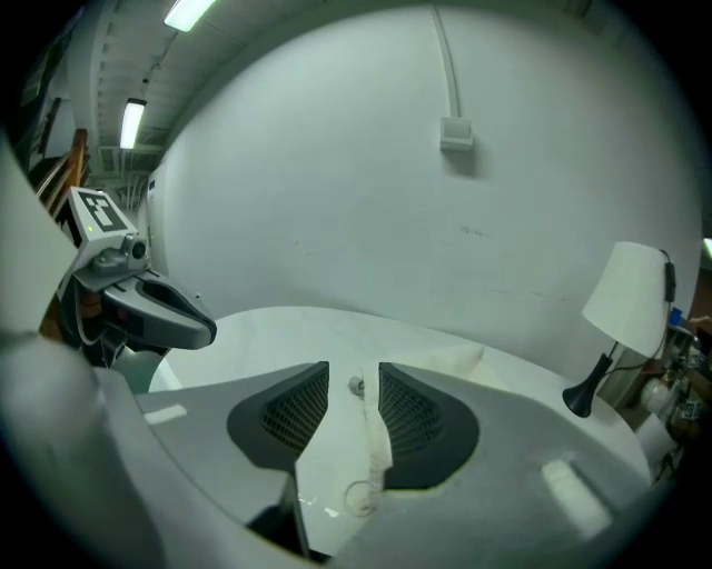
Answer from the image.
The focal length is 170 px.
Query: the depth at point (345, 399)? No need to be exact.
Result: 0.26 m.
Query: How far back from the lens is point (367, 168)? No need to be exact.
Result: 0.45 m.
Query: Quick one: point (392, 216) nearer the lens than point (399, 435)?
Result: No.
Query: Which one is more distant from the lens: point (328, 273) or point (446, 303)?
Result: Point (328, 273).
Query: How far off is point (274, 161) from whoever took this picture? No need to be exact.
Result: 0.57 m.
